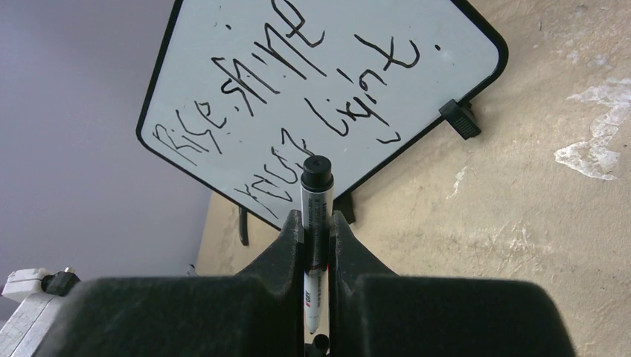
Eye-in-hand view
(1) distance camera the spot at pixel x=526, y=239
Options: 7.9 inches | 15.1 inches
Solution: 7.9 inches
(2) Estimate the true distance between the whiteboard located at x=321, y=90 and the white marker located at x=315, y=201.
Options: 6.6 inches | 13.4 inches
Solution: 6.6 inches
(3) Distance of the spot at pixel x=359, y=43 relative to the spot at pixel x=267, y=172?
Options: 6.2 inches | 3.7 inches
Solution: 6.2 inches
(4) Give me the depth of the spot at pixel x=173, y=291.
Options: 1.3 inches | 0.3 inches | 0.8 inches | 0.5 inches
Solution: 1.3 inches
(5) What depth does the camera see the whiteboard located at x=321, y=90 at?
Options: 5.9 inches | 10.0 inches
Solution: 10.0 inches
